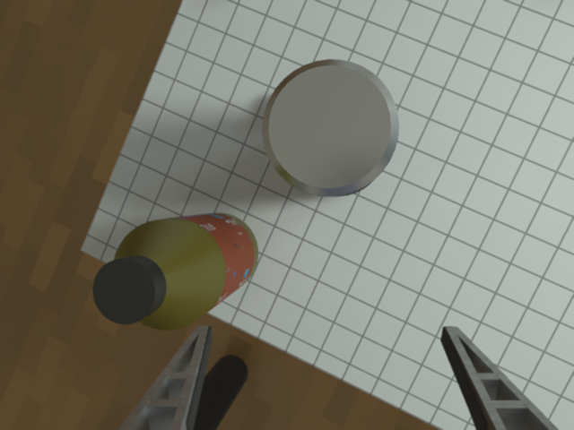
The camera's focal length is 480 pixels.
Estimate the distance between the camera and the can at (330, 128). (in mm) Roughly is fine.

228

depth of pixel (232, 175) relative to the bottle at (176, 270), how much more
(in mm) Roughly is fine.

124

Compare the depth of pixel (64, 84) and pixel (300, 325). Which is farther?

pixel (64, 84)

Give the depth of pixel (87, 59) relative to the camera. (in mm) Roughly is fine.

1268

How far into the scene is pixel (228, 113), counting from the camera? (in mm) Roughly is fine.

360

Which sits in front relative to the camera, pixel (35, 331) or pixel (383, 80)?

pixel (383, 80)

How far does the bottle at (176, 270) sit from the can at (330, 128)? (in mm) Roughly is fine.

102

